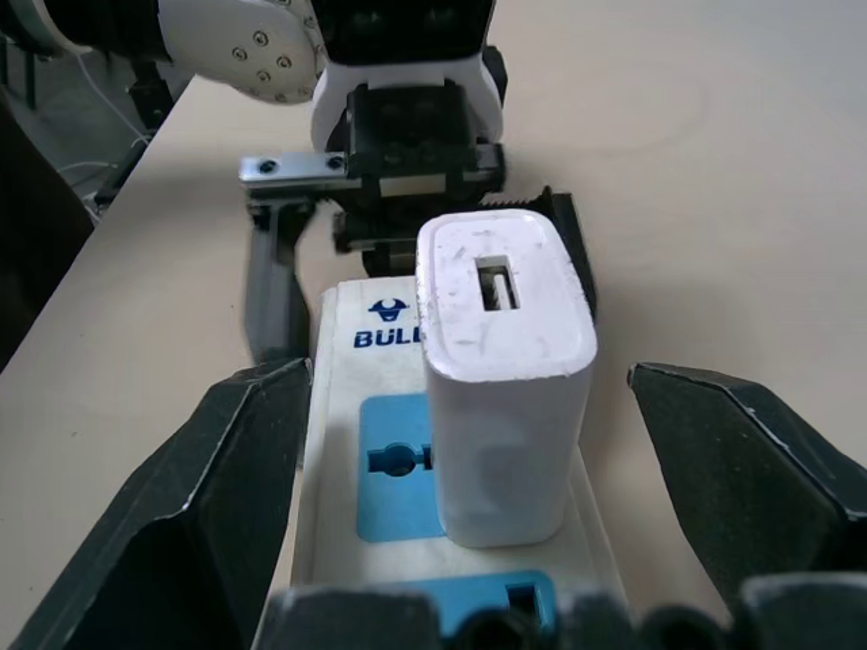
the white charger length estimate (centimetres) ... 5.8
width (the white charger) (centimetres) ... 2.3
